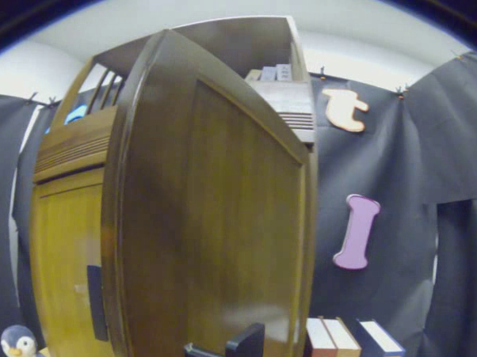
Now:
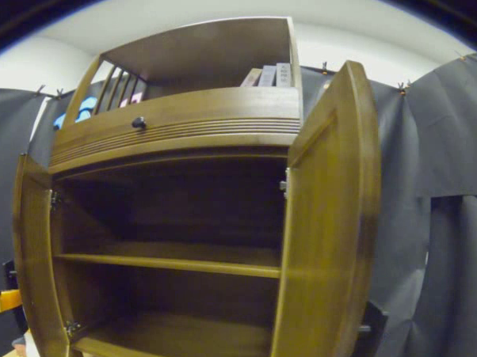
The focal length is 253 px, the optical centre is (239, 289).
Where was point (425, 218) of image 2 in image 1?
[432, 225]
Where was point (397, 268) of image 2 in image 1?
[405, 279]
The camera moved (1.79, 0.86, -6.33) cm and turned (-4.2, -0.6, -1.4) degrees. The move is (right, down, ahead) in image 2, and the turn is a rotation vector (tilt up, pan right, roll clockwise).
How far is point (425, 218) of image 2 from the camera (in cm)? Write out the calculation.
Match in image 1: (432, 225)
Lens distortion: too large to triangulate
Depth ≈ 84.6 cm
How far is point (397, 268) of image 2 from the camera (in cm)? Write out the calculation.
Match in image 1: (405, 279)
Lens distortion: too large to triangulate
Depth ≈ 94.9 cm
